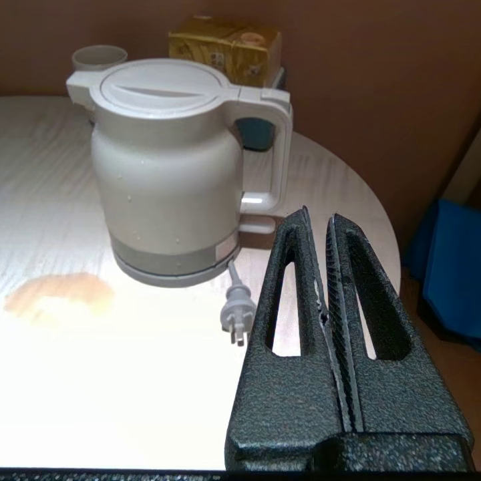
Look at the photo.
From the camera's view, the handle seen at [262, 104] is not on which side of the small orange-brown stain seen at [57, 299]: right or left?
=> Left.
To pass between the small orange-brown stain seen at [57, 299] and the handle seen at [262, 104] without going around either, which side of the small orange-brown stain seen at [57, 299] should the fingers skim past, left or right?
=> Right.
